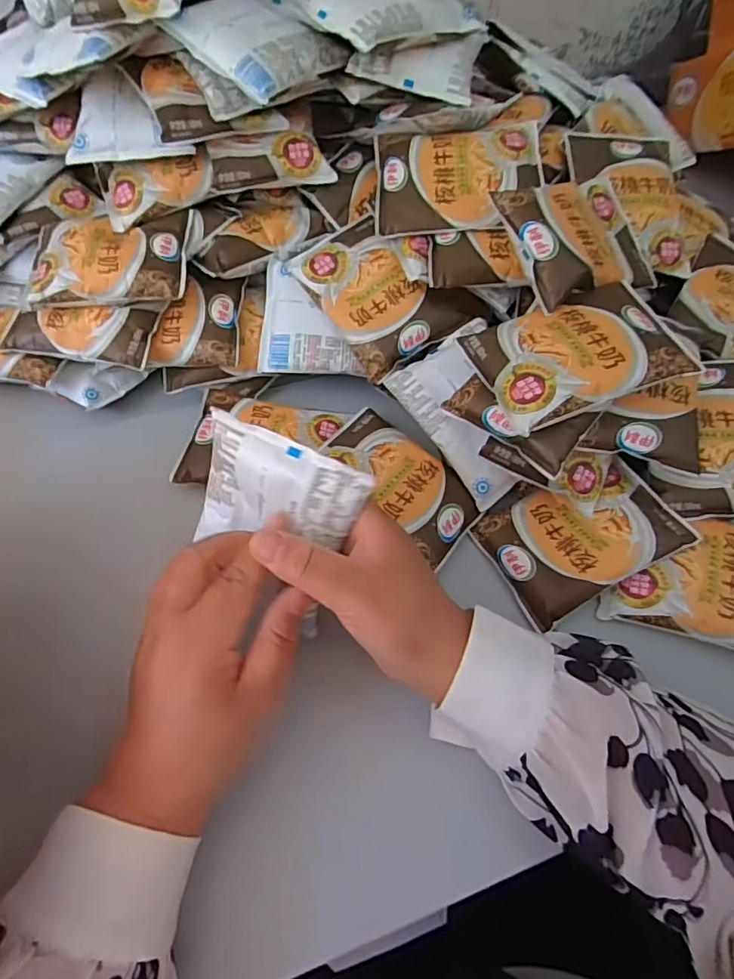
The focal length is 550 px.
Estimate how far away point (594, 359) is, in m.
0.37
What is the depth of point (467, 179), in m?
0.43
